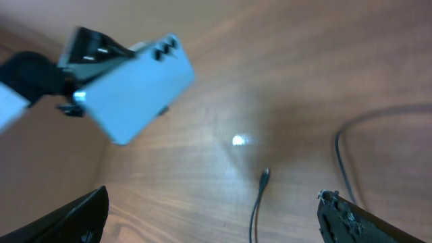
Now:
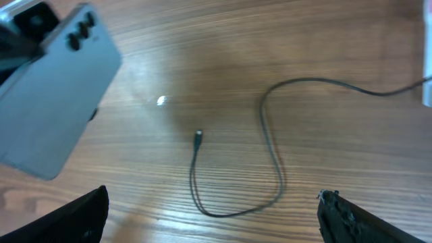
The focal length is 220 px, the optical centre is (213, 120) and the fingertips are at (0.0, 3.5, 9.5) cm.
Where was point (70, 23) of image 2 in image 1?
[157, 41]
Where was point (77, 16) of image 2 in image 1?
[162, 38]
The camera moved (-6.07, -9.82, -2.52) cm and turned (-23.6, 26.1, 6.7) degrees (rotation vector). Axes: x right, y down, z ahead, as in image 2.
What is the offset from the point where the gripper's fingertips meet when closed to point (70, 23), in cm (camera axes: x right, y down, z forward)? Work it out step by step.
Same point in image 1: (157, 41)
Lens distortion: small
Corrected for the turn = (157, 41) rotated by (23.6, -26.1, -6.7) degrees = (-52, -127)
Parallax in y = -127 − 23 = -150 px
Pixels from centre = -127 − 120 = -247 px
Depth = (focal length × move down − pixels from centre × move ahead) / parallax = (220 × (-9.82) − (-247) × (-2.52)) / (-150) = (-2160.4 − 622.44) / (-150) = -2782.84 / (-150) = 18.6 cm
Right of the camera ≈ -12.3 cm
Down from the camera ≈ -8.3 cm
Offset = (right, down, depth) − fingertips = (-12.3, -8.3, 18.6) − (0.0, 3.5, 9.5) = (-12.3, -11.8, 9.1) cm
Between the fingers? no
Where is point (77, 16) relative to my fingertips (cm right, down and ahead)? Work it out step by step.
Same point in image 1: (162, 38)
Lens distortion: small
Corrected for the turn = (162, 38) rotated by (23.6, -26.1, -6.7) degrees = (-43, -132)
Parallax in y = -132 − 16 = -148 px
Pixels from centre = -132 − 120 = -252 px
Depth = (focal length × move down − pixels from centre × move ahead) / parallax = (220 × (-9.82) − (-252) × (-2.52)) / (-148) = (-2160.4 − 635.04) / (-148) = -2795.44 / (-148) = 18.9 cm
Right of the camera ≈ -11.9 cm
Down from the camera ≈ -9.1 cm
Offset = (right, down, depth) − fingertips = (-11.9, -9.1, 18.9) − (0.0, 3.5, 9.5) = (-11.9, -12.6, 9.4) cm
Between the fingers? no
